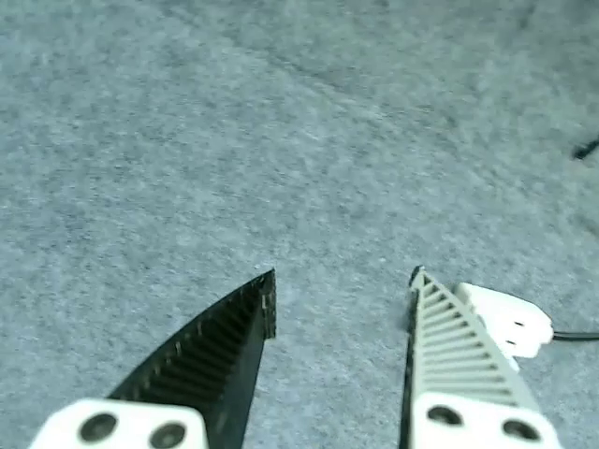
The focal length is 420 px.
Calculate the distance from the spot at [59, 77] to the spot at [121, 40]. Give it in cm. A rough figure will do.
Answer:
4 cm
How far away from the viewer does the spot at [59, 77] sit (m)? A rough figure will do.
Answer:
0.22 m
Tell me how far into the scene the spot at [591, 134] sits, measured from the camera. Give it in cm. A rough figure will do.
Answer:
22 cm
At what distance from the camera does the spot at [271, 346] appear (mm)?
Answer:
257 mm
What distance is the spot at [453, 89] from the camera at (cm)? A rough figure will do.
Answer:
22 cm
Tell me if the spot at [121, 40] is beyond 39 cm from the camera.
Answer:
No
